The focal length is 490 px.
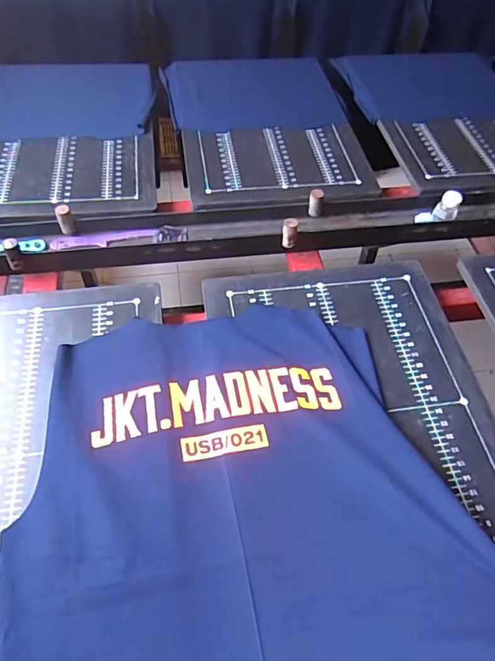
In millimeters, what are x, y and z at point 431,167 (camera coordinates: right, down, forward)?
(418, -370, 1111)

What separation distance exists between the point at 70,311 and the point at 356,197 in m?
0.601

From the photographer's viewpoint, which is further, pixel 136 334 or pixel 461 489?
pixel 136 334

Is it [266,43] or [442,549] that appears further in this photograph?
[266,43]

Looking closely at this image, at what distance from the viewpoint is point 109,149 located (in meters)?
1.120

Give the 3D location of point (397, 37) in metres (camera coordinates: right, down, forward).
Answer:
(0.623, -1.214, 2.026)

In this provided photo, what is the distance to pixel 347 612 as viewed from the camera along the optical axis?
0.555m

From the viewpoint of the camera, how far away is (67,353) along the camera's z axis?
751 millimetres

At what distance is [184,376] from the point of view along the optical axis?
2.445 ft

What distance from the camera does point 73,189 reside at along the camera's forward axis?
1017 mm

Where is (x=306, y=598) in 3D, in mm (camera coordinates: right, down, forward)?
(69, 311, 569)

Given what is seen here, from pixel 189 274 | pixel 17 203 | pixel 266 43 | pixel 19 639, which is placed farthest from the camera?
pixel 189 274

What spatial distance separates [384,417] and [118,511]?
1.255ft

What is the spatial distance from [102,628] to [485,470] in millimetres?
528

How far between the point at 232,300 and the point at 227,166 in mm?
388

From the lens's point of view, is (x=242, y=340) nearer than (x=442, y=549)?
No

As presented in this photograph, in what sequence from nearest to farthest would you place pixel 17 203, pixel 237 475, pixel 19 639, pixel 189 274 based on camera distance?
pixel 19 639 < pixel 237 475 < pixel 17 203 < pixel 189 274

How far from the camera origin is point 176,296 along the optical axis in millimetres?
2144

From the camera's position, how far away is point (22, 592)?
21.78 inches

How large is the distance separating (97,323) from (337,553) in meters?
0.496

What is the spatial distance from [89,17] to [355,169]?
109.0 cm

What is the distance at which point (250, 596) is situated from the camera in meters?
0.567

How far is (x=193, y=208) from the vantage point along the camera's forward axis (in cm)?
101.0
